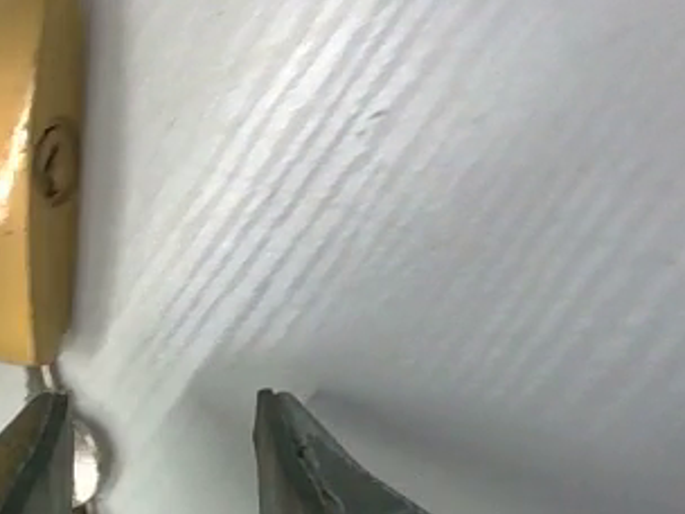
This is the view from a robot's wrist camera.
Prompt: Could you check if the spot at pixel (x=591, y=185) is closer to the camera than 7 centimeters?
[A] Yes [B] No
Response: [B] No

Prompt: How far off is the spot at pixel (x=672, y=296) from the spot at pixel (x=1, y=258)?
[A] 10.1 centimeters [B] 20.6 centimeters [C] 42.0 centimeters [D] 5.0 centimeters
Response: [A] 10.1 centimeters

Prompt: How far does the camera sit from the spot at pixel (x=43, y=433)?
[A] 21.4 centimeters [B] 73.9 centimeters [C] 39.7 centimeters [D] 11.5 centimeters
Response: [D] 11.5 centimeters

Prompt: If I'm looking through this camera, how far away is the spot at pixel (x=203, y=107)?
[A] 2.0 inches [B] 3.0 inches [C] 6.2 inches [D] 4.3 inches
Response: [C] 6.2 inches

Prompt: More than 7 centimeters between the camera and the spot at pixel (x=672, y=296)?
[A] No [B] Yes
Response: [B] Yes

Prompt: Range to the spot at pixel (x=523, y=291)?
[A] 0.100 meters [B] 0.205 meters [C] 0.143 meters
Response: [C] 0.143 meters

